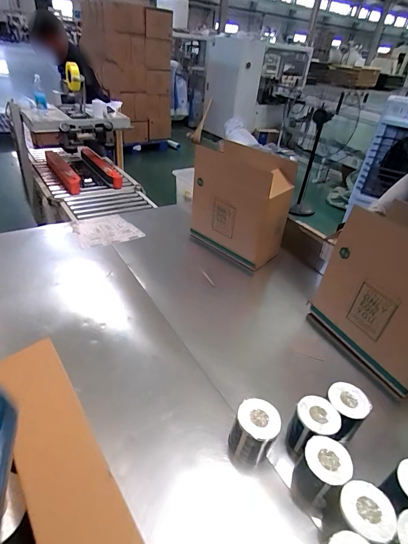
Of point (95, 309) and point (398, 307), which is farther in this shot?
point (95, 309)

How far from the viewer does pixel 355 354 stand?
1003 millimetres

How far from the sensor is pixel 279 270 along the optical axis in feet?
4.51

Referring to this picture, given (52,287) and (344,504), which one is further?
(52,287)

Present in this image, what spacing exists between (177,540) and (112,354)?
1.711ft

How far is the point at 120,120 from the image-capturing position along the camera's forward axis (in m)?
2.22

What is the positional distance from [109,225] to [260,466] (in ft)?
3.93

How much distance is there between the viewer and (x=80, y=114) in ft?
7.38

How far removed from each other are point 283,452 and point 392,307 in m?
0.47

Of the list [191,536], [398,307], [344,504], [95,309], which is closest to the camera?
[344,504]

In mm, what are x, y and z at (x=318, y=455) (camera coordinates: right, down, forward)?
(231, 370, 655)

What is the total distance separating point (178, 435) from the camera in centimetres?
78.5

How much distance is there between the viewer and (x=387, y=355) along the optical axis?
92.0 cm

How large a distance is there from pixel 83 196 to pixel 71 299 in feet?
4.92

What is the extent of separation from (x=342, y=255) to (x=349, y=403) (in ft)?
1.41

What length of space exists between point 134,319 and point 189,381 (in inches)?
12.74

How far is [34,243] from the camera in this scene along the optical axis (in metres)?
1.38

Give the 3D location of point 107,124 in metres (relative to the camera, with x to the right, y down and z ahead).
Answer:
(-0.640, -0.979, 2.153)

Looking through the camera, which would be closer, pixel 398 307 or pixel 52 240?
pixel 398 307

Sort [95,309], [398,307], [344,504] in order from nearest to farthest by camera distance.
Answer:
1. [344,504]
2. [398,307]
3. [95,309]

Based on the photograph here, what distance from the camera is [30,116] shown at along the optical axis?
80.95 inches

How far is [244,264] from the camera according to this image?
1.38m

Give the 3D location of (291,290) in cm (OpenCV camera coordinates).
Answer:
(34.5, 7.4, 127.4)
